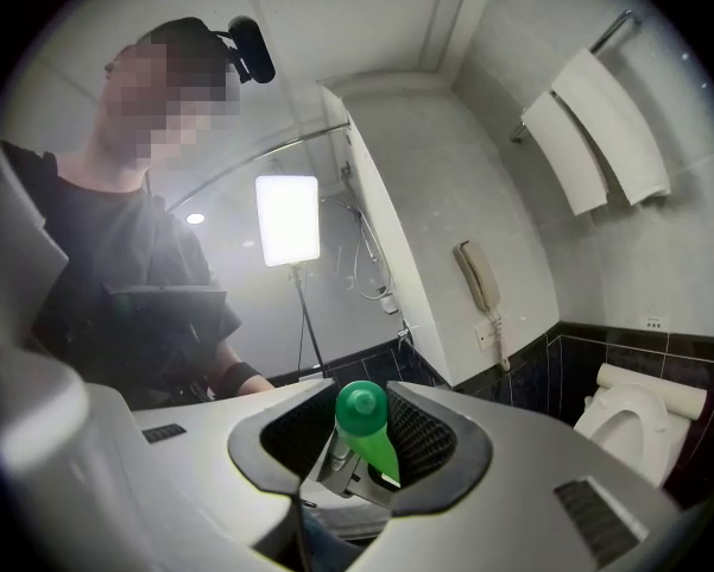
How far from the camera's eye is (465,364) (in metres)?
0.505

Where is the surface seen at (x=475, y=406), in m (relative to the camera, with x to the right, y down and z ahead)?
(0.049, 0.050, 0.058)

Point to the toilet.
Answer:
[632, 419]

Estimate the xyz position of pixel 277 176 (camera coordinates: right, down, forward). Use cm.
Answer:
(-35.7, -48.6, 69.6)

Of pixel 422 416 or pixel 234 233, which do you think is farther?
pixel 234 233

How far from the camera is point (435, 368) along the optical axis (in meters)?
0.647

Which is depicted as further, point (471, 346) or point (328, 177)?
point (328, 177)

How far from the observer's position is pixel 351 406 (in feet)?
0.274

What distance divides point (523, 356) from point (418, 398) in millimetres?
757

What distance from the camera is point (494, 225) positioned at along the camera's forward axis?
525 mm

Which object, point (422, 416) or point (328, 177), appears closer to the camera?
point (422, 416)

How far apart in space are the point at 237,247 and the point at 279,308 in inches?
23.75

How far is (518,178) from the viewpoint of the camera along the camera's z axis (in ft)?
1.671

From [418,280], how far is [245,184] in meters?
1.181

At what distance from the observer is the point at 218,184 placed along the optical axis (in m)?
0.853

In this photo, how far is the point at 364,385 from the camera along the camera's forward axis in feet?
0.290

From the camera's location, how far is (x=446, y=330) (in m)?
0.515

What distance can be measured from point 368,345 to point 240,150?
1.401 meters
